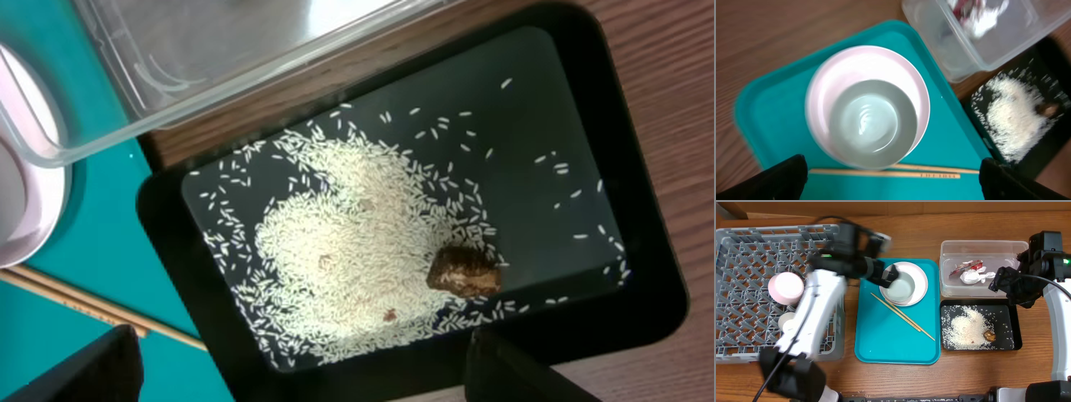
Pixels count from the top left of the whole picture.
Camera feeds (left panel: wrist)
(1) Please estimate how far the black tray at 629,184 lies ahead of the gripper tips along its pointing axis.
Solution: I'd say 5.9 inches.
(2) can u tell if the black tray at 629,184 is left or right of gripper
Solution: Hmm, right.
